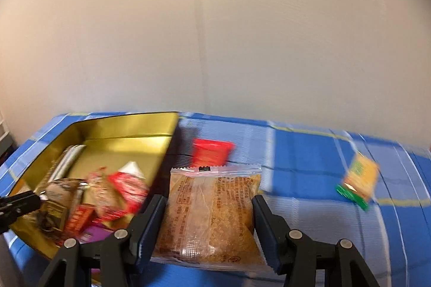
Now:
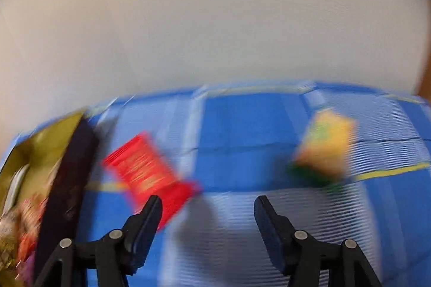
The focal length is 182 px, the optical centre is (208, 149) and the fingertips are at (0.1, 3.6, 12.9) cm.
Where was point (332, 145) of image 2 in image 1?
[365, 178]
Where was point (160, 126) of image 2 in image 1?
[241, 143]
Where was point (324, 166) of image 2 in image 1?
[359, 191]
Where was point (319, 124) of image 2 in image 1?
[356, 163]
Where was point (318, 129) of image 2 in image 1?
[356, 166]
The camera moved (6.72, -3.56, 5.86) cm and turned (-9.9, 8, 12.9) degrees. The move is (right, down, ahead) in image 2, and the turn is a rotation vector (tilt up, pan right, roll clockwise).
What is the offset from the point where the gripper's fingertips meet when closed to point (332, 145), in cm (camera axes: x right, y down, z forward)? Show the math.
Same point in image 1: (365, 178)
Lens distortion: too large to triangulate
Depth ≈ 14.5 cm
Right of the camera ≈ 11.9 cm
Down from the camera ≈ -0.4 cm
From the fingertips = (right, down, depth) - fingertips = (11.9, -0.4, 14.5) - (0.1, 3.6, 12.9) = (11.8, -4.0, 1.6) cm
If I closed now, would that point be between the fingertips? no
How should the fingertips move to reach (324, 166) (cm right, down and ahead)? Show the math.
Same point in image 1: (359, 191)
Lens distortion: noticeable, but triangulation still works here
Corrected for the turn = (359, 191) rotated by (9.9, -8, -12.9) degrees = (321, 128)
Disparity in y = 128 - 166 = -38 px
Pixels from centre = 128 - 149 = -21 px
Depth = (focal length × move down - pixels from centre × move ahead) / disparity = (182 × (-3.56) - (-21) × 5.86) / (-38) = (-647.92 - (-123.06)) / (-38) = -524.86 / (-38) = 13.8 cm
Right of the camera ≈ 10.3 cm
Down from the camera ≈ 1.5 cm
From the fingertips = (right, down, depth) - fingertips = (10.3, 1.5, 13.8) - (0.1, 3.6, 12.9) = (10.2, -2.1, 0.9) cm
If I closed now, would that point be between the fingertips? no
